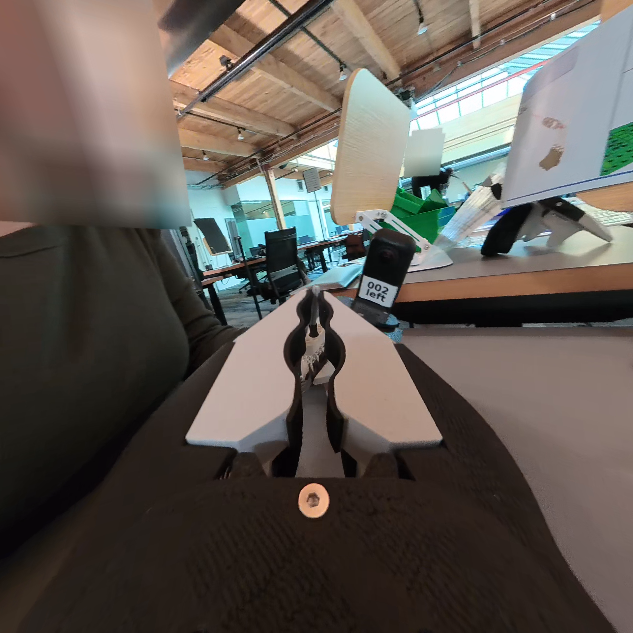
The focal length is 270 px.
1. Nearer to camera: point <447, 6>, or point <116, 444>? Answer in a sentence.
Between point <447, 6> and point <116, 444>, the lens is nearest to point <116, 444>.
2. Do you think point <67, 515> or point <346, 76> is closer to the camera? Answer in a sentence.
In this photo, of point <67, 515> and point <346, 76>, the one closer to the camera is point <67, 515>.
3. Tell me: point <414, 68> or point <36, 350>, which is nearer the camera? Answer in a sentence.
Point <414, 68> and point <36, 350> differ in depth, and the closer of them is point <36, 350>.
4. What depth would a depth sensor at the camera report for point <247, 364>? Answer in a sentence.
Judging by eye, point <247, 364> is 8.7 centimetres from the camera.
